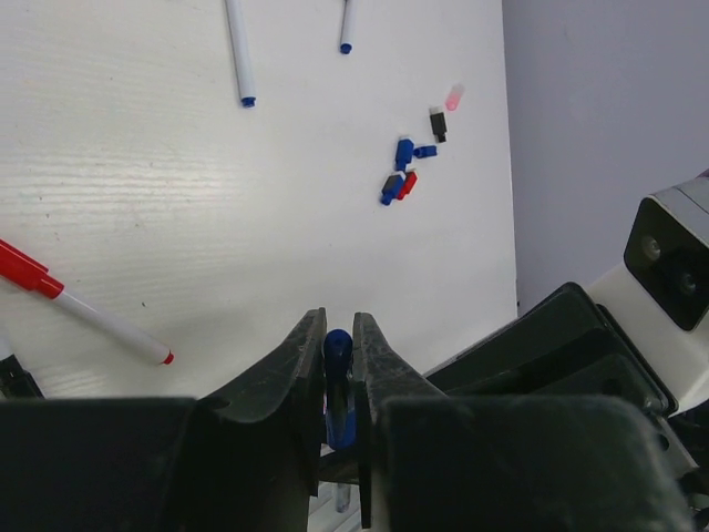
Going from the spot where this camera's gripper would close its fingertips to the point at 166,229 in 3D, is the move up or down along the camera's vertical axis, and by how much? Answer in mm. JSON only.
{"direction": "up", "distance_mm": 41}

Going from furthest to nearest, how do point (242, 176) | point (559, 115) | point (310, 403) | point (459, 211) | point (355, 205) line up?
point (559, 115)
point (459, 211)
point (355, 205)
point (242, 176)
point (310, 403)

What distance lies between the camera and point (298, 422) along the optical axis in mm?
72

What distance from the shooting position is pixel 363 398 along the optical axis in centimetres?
7.6

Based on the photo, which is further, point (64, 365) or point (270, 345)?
point (270, 345)

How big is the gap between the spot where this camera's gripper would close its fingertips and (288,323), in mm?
188

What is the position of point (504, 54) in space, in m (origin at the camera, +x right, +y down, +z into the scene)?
(0.229, -0.338, 0.670)

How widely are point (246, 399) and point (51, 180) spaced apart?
201 mm

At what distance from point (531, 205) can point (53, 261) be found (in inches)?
27.79

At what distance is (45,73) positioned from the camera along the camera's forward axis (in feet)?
0.686

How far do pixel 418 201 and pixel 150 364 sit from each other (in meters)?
0.319

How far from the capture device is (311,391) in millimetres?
91

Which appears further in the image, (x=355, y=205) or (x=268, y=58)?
(x=355, y=205)

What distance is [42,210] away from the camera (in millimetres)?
208

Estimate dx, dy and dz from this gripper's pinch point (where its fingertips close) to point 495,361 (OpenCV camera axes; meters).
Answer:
(0.061, 0.020, 0.024)

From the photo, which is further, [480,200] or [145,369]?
[480,200]

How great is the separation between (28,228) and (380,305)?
28.6 cm

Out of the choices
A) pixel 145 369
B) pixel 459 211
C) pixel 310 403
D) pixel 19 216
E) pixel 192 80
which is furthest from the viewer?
pixel 459 211

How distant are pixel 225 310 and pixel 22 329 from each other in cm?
11.1

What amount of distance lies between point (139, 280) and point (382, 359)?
0.196 m

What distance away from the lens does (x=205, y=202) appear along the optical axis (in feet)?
0.905

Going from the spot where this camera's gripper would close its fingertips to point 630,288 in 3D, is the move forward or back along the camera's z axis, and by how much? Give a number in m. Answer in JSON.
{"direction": "forward", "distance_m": 0.024}

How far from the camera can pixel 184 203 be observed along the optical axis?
10.44 inches

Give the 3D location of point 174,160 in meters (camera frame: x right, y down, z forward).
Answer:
(-0.110, -0.068, 0.260)

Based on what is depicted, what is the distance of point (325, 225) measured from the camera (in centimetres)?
36.1

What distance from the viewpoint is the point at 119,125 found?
23.5cm

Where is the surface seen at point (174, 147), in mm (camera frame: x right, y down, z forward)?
(-111, -75, 260)
